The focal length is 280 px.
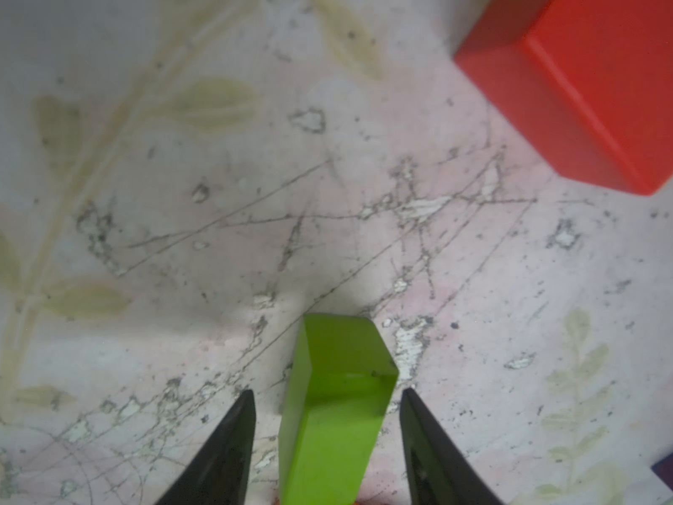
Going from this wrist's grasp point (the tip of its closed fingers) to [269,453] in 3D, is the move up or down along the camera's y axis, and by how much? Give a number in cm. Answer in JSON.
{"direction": "down", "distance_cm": 4.6}

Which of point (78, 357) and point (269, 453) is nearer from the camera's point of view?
point (78, 357)

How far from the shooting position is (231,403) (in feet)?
0.415

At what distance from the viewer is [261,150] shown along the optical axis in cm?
8.7

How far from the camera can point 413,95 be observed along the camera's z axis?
0.088 metres

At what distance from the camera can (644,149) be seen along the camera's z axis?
0.240ft

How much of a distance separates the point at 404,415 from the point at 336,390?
0.023m

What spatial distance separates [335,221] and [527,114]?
65mm

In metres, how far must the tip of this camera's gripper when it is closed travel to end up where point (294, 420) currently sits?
0.015

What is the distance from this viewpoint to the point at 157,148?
8.2 centimetres

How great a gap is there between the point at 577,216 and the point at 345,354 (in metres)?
0.105

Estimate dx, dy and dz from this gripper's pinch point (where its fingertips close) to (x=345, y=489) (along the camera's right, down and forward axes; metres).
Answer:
(0.006, 0.035, 0.013)

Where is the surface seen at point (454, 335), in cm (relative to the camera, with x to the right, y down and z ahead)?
(5.3, 3.5, 13.1)

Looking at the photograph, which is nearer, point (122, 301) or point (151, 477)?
point (122, 301)

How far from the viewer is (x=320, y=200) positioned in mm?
96

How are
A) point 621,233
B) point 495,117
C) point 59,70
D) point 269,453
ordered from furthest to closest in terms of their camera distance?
1. point 269,453
2. point 621,233
3. point 495,117
4. point 59,70

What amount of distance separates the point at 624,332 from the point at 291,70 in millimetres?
192

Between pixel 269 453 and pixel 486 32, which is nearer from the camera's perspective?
pixel 486 32

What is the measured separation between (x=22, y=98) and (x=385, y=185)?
105 millimetres

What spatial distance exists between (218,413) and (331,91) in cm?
13.2

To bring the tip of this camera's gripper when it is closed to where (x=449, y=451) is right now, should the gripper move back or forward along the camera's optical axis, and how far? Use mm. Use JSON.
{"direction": "back", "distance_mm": 27}

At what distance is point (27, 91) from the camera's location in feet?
0.236

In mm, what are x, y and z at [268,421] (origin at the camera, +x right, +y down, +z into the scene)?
(-32, 75, 134)

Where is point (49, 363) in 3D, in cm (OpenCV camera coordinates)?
(-10.9, 4.0, 10.5)

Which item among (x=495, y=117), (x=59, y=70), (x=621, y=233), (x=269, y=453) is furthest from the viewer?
(x=269, y=453)

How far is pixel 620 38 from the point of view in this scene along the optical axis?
61mm

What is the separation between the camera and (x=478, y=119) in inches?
3.69
